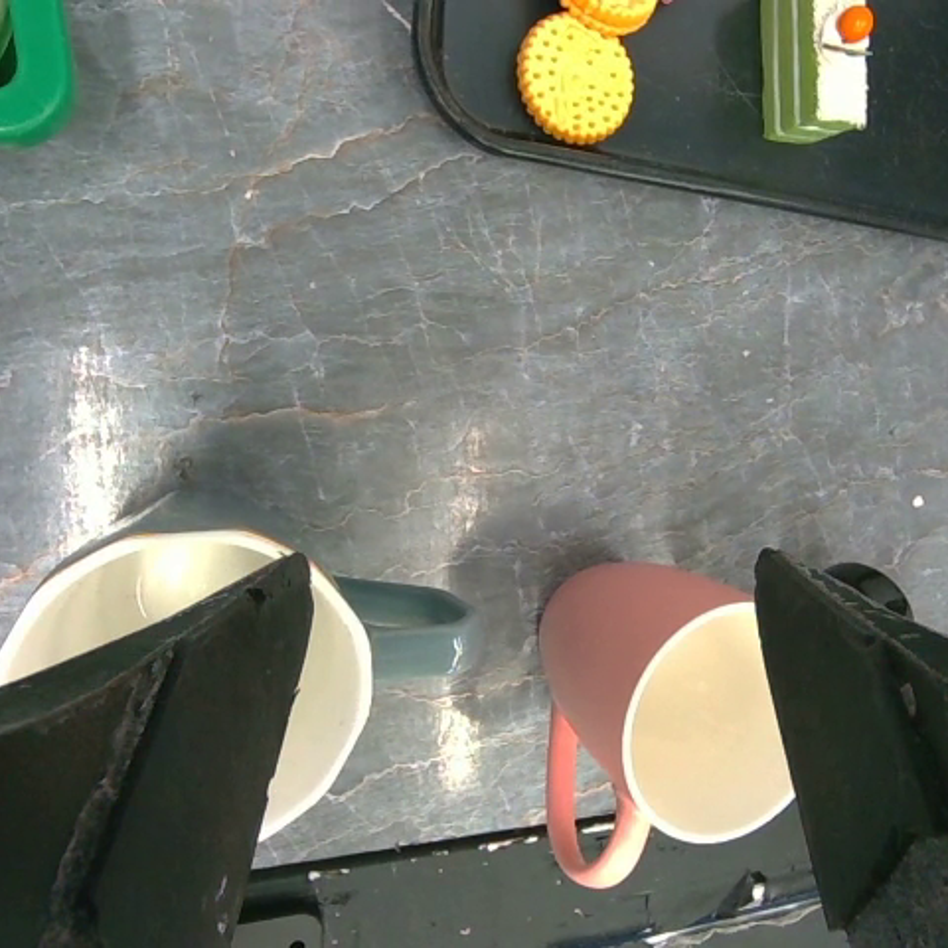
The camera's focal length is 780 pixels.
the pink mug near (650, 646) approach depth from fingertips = 1.4 inches.
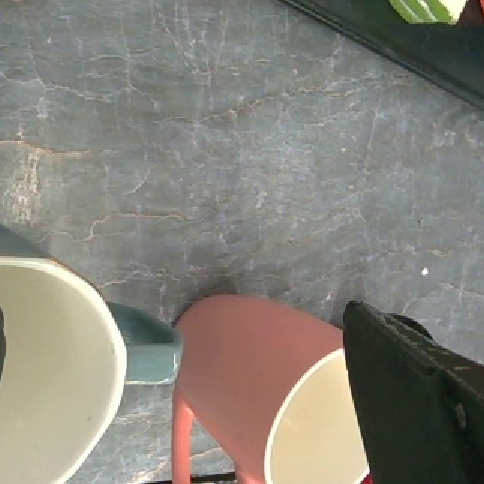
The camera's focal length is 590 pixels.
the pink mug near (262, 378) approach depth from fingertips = 1.5 inches.
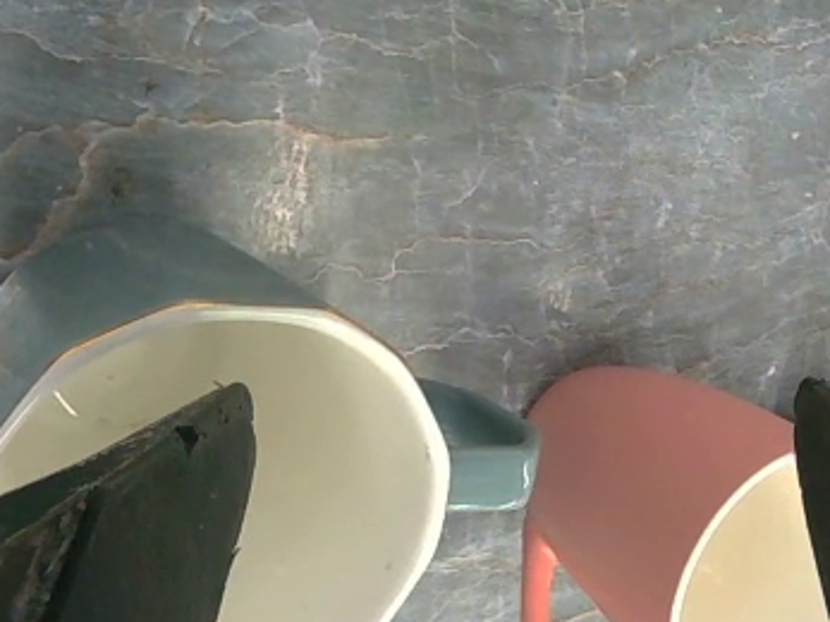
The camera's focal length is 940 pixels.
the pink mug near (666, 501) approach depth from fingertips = 1.5 inches.
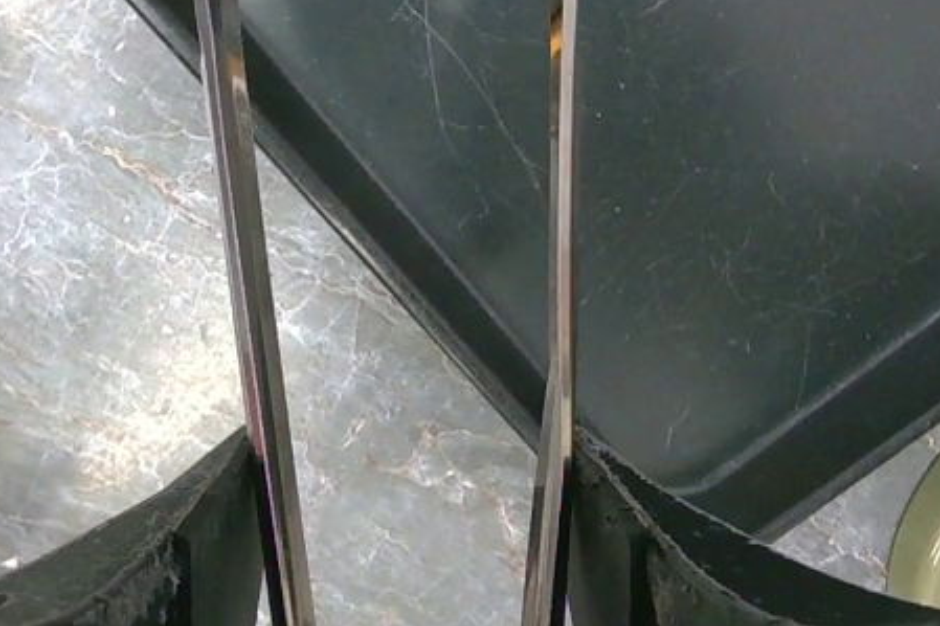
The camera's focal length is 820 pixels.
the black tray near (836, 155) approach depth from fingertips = 4.6 inches.
